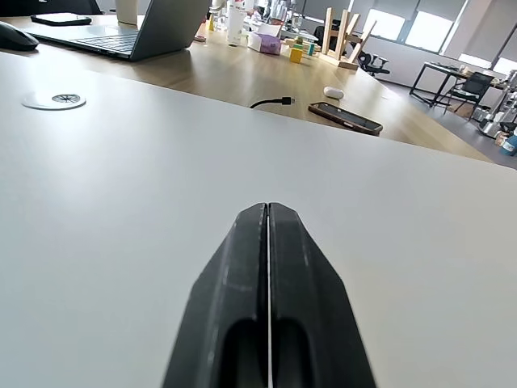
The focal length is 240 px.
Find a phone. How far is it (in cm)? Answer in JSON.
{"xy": [349, 119], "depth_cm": 52.7}
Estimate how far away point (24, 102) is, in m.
0.27
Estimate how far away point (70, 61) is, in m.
0.44
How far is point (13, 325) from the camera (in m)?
0.11
